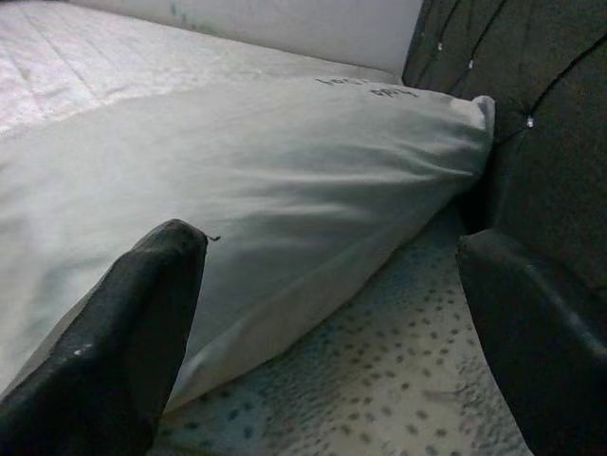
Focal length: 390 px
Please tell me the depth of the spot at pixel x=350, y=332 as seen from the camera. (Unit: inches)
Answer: 14.2 inches
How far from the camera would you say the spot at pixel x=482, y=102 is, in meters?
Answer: 0.538 meters
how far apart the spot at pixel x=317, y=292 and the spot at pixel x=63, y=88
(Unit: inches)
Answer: 28.3 inches
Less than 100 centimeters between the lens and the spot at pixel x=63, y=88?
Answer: yes
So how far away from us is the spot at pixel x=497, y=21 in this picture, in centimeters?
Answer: 60.0 centimeters
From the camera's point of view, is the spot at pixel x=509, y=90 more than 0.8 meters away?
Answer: no
